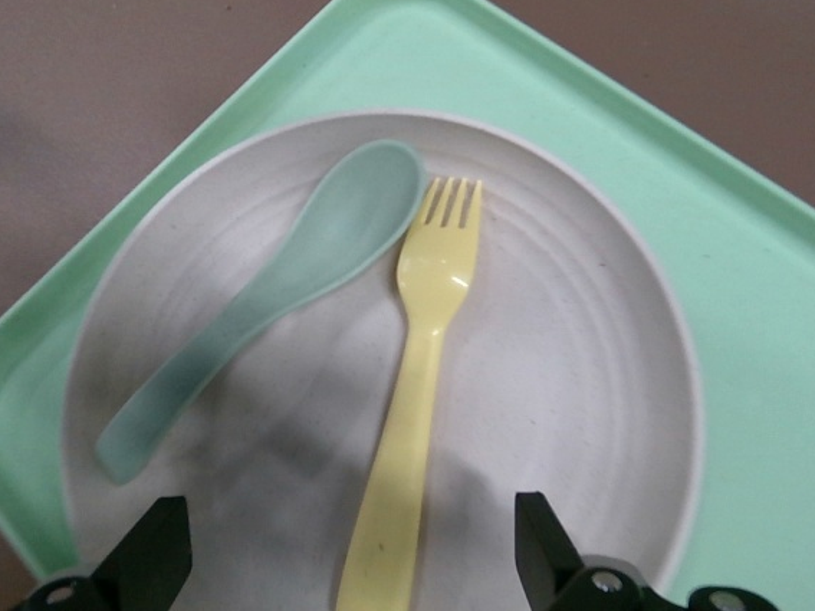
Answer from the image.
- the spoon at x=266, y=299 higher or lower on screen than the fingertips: higher
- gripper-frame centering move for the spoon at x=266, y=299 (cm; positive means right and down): -3.2, -6.1
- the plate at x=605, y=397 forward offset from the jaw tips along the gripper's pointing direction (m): 0.022
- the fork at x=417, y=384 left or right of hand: right
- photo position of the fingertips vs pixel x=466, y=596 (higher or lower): higher
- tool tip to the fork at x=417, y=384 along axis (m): 0.023
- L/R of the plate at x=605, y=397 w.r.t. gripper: right
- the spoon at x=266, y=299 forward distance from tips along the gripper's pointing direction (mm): 37
